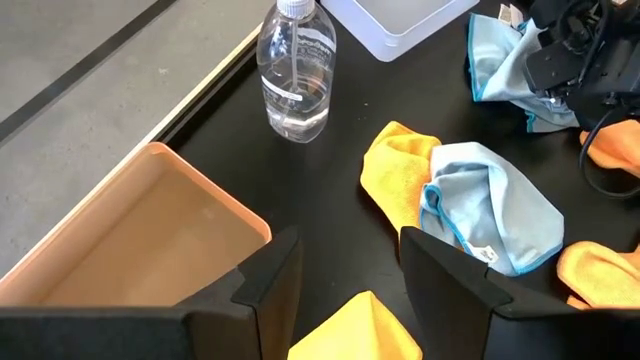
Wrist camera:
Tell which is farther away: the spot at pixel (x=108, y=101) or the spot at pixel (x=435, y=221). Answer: the spot at pixel (x=108, y=101)
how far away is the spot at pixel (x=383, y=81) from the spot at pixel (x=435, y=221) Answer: 23.3 centimetres
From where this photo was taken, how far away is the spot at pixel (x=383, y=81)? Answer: 49.9 centimetres
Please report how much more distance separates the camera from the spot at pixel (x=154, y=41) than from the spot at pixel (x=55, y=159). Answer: 21.2 centimetres
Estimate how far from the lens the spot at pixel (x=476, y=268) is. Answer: 7.4 centimetres
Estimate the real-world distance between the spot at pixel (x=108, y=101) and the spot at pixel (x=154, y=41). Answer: 36.3 centimetres
